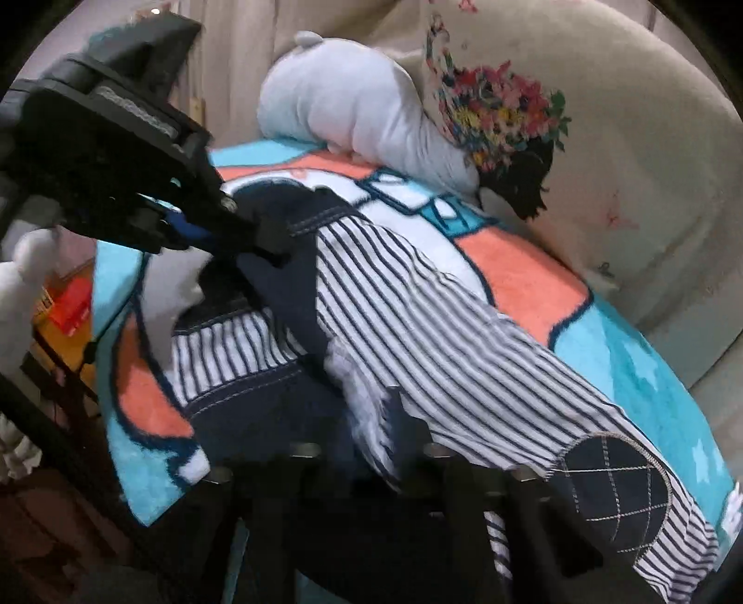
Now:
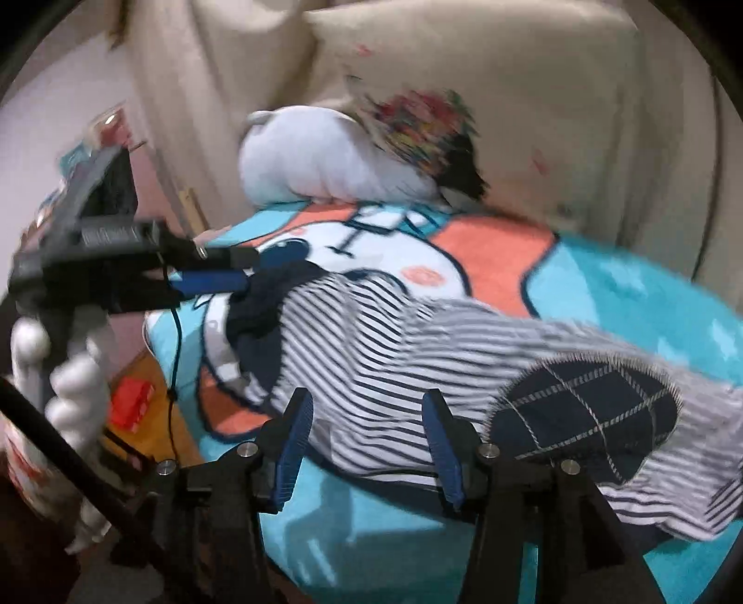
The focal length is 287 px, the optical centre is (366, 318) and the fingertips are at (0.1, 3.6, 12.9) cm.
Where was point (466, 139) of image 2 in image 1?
[546, 146]
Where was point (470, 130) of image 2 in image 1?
[556, 140]
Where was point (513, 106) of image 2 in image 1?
[617, 139]
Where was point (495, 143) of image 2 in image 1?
[576, 167]
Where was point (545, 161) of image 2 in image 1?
[617, 212]
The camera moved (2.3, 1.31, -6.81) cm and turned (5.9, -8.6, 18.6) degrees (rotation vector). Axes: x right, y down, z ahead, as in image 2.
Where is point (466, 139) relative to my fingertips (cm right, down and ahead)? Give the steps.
In image 1: (546, 146)
Lens distortion: too large to triangulate
Depth ~ 23.5 cm
Right of the camera ~ 10.0 cm
Down from the camera ~ -18.1 cm
Offset = (right, down, depth) - fingertips = (10.0, -18.1, 23.5) - (0.1, 3.6, 12.9) = (9.9, -21.7, 10.6) cm
If I closed now, would that point be between the fingertips? no
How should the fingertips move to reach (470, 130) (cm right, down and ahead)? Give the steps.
In image 1: (556, 140)
Lens distortion: too large to triangulate
Depth ~ 22.2 cm
Right of the camera ~ 10.1 cm
Down from the camera ~ -18.4 cm
Offset = (right, down, depth) - fingertips = (10.1, -18.4, 22.2) - (0.1, 3.6, 12.9) = (10.0, -22.0, 9.3) cm
If I closed now, would that point be between the fingertips? no
